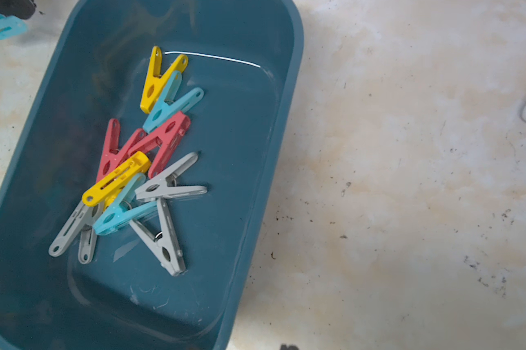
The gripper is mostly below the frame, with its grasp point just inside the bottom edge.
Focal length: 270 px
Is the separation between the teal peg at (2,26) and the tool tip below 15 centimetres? nope
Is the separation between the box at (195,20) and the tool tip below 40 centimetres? yep
